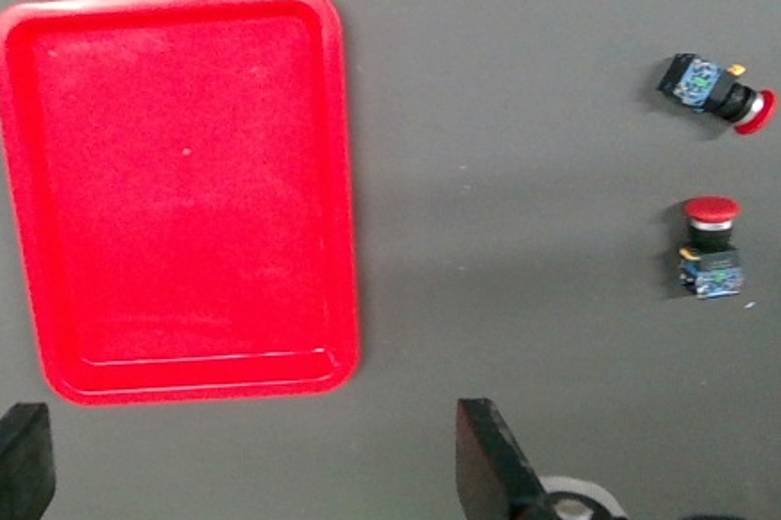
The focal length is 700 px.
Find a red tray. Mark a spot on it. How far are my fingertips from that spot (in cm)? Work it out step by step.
Where the fingertips would meet: at (256, 446), depth ≈ 16.4 cm
Red tray: at (174, 122), depth ≈ 55.4 cm
Ahead = object depth - fingertip depth = 55.4 - 16.4 = 39.0 cm
Right of the fingertips ≈ -9.0 cm
Down from the fingertips ≈ -11.2 cm
Total distance = sqrt(ahead^2 + right^2 + down^2) = sqrt(39.0^2 + (-9.0)^2 + (-11.2)^2) = 41.6 cm
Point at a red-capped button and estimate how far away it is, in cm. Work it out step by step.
Position in the image: (713, 211)
Edges: (685, 209), (740, 209)
Apparent size = 740 - 685 = 55 px
Physical size ≈ 4.1 cm
Depth = focal length * physical size / apparent size = 700 * 4.1 / 55 = 52.2 cm
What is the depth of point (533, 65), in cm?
54.5
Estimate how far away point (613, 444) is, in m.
0.623
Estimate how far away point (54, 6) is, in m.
0.515
